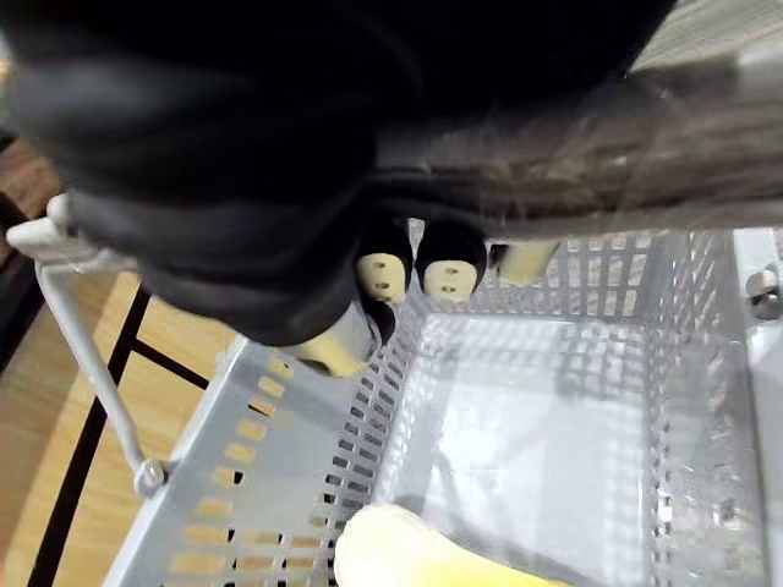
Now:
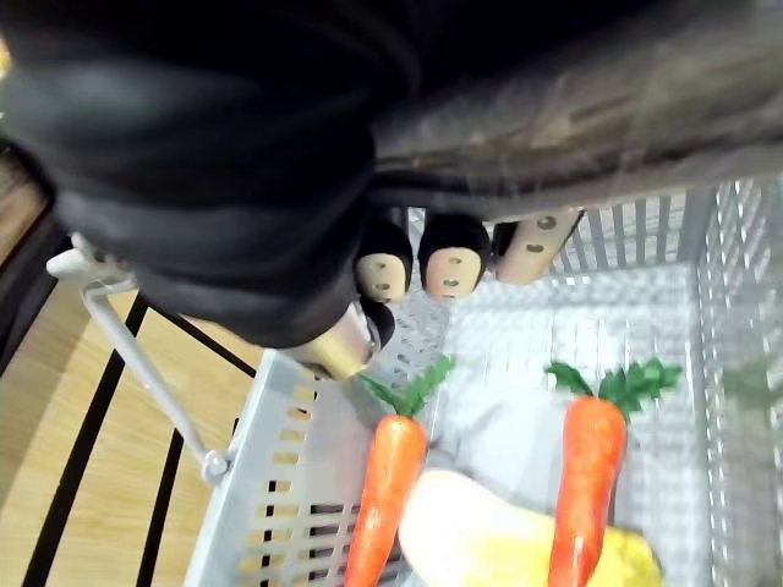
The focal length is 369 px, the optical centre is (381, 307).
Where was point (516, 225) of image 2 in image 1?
on the gripper
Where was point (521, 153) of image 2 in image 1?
on the gripper
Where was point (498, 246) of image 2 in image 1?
on the gripper
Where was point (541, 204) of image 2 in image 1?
on the gripper
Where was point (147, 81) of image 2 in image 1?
on the gripper
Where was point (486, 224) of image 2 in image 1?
on the gripper
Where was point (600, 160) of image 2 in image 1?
on the gripper
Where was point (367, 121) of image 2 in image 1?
on the gripper
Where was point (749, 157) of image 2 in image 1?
on the gripper
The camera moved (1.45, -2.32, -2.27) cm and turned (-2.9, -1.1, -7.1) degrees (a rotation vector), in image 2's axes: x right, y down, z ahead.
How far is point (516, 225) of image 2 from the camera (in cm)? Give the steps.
In image 1: it moves with the camera, so can't triangulate
Estimated depth ≈ 9.3 cm
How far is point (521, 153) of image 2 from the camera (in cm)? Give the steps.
In image 1: it moves with the camera, so can't triangulate
Estimated depth ≈ 6.4 cm
